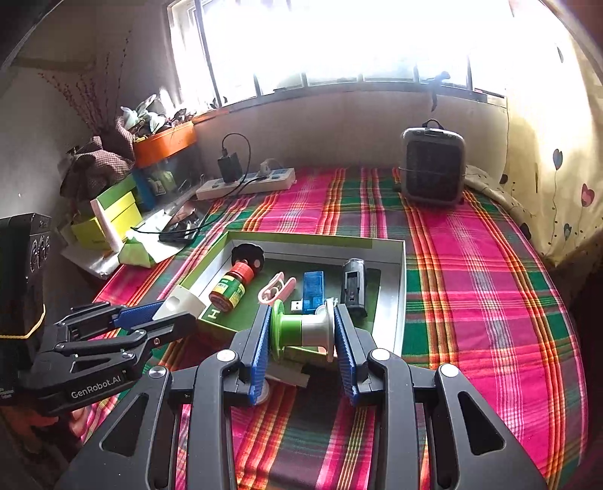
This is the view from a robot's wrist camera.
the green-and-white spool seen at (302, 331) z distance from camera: 108 mm
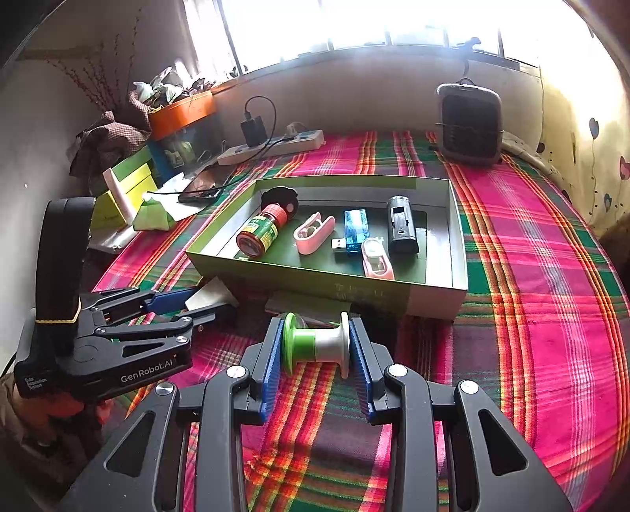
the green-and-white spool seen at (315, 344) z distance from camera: 108 mm
